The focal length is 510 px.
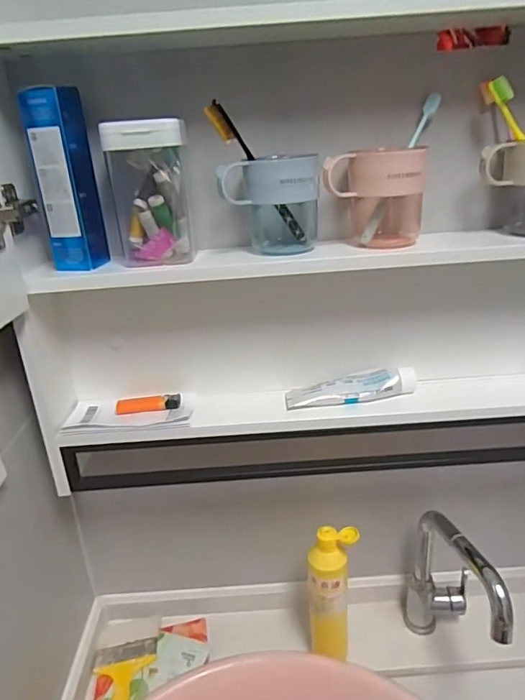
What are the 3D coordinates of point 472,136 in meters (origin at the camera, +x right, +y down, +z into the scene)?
(0.247, -0.252, 0.605)

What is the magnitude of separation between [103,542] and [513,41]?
867mm

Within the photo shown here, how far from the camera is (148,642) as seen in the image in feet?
2.607

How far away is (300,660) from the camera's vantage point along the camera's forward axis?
22.06 inches

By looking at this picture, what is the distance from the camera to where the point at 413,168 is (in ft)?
1.750

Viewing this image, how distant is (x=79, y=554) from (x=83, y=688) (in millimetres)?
179

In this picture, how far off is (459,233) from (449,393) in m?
0.204

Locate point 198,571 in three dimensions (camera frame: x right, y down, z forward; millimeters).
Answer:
(-106, 366, 848)

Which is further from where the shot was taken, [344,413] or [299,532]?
[299,532]

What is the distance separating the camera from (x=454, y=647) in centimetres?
79.0

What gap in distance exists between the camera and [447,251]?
66.4 cm

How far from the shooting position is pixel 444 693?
2.552 feet

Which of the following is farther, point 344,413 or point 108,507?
point 108,507

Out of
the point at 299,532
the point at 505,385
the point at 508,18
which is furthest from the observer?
the point at 299,532

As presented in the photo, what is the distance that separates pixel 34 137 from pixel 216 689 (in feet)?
1.977

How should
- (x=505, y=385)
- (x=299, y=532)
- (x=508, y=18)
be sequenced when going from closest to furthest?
(x=508, y=18) < (x=505, y=385) < (x=299, y=532)

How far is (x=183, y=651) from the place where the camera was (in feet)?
2.557

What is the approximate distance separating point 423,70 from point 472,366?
1.349 feet

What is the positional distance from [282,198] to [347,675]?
51.3 centimetres

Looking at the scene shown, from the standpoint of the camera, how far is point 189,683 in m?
0.534

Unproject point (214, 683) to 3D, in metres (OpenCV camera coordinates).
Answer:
(-0.051, 0.355, 0.546)

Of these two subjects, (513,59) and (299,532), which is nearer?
(513,59)

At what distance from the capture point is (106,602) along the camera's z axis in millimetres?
841
